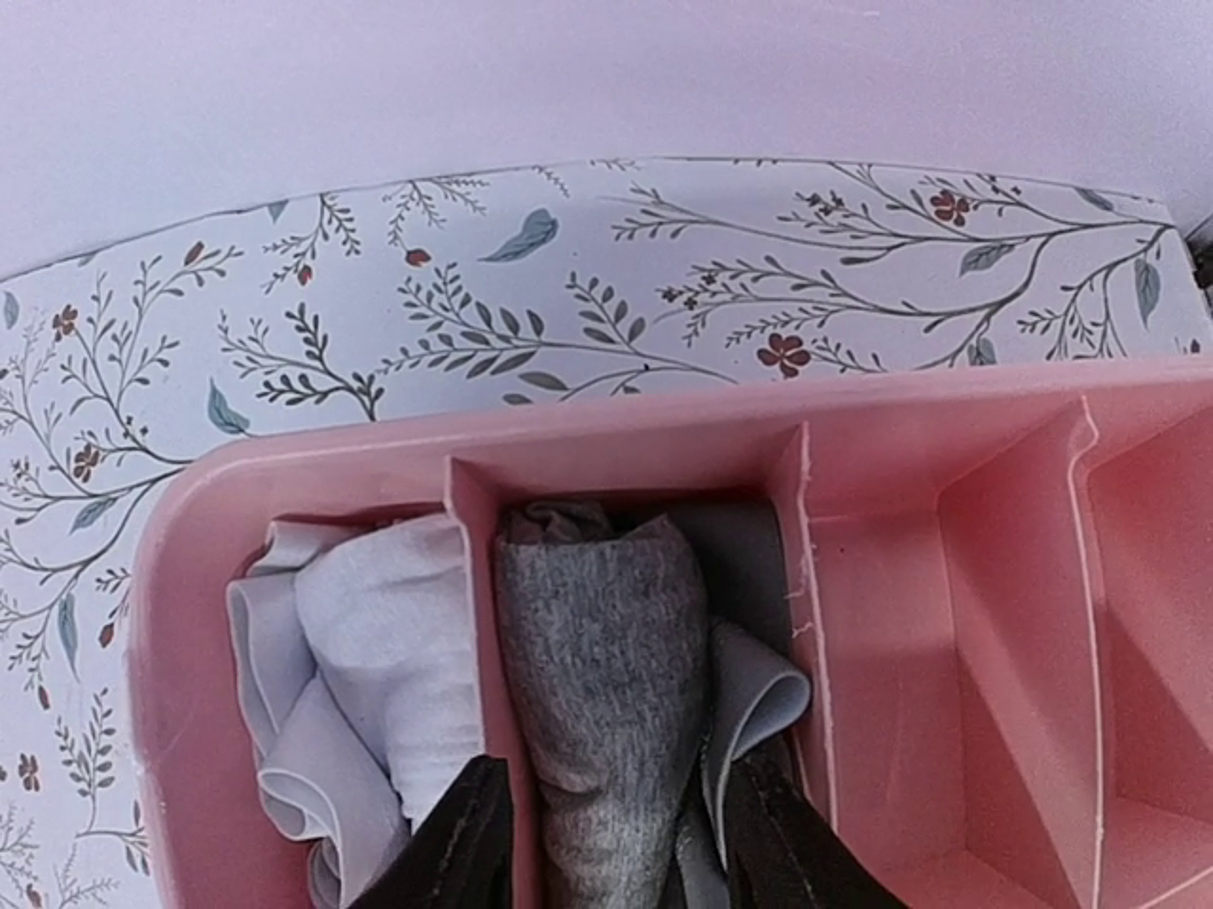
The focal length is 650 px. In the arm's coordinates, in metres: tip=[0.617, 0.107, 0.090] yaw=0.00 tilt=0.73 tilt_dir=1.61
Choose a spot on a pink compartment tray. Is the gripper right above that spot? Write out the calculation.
Pink compartment tray: pixel (999, 529)
Going straight down, the gripper lands at: (621, 757)
Offset right in the picture: about 0.092 m
Offset up in the picture: about 0.041 m
Picture right, in the arm's axes = (cos(yaw), sin(yaw)) = (cos(0.00), sin(0.00)) = (1.000, 0.000)
Picture up, in the arm's axes = (-sin(yaw), cos(yaw)) = (0.000, 1.000)
Move = offset right * picture right + offset up * picture up = 0.092 * (1.000, 0.000) + 0.041 * (0.000, 1.000) = (0.092, 0.041) m
New position = tip + move = (0.617, 0.107) + (0.092, 0.041) = (0.709, 0.148) m
Distance to move = sqrt(0.092^2 + 0.041^2) = 0.101 m
Lined up (within 0.02 m)? 0.101 >= 0.02, so no
